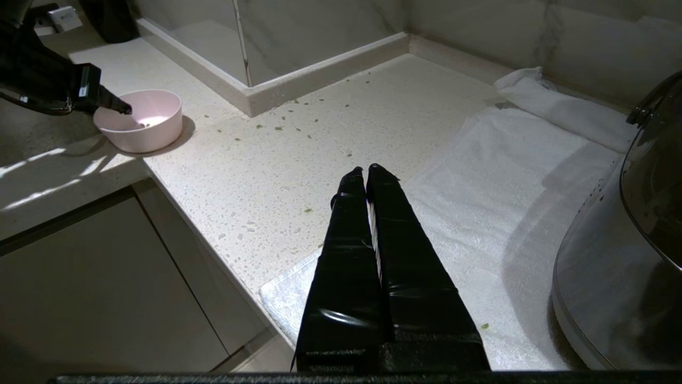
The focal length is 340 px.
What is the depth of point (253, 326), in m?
1.012
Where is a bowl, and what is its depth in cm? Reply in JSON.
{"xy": [140, 132], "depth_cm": 47.3}
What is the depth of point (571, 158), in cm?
48.0
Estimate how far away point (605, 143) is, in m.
0.489
